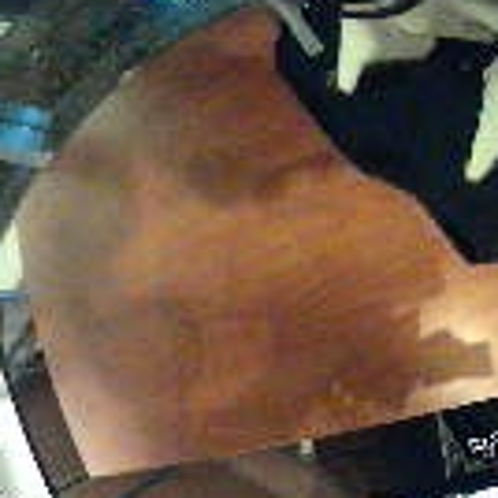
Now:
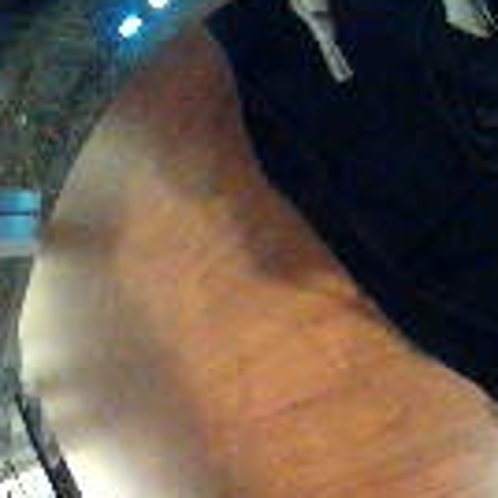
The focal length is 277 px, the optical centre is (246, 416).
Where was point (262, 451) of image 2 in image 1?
[245, 254]
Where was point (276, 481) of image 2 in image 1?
[253, 276]
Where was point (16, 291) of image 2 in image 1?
out of view
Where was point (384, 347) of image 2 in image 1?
[333, 184]
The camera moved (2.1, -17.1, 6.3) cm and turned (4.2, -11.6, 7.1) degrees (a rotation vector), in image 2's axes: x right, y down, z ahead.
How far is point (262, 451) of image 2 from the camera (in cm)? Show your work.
Same point in image 1: (245, 254)
Lens distortion: too large to triangulate
Depth ≈ 19.9 cm
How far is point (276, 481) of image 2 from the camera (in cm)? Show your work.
Same point in image 1: (253, 276)
Lens distortion: too large to triangulate
Depth ≈ 19.9 cm
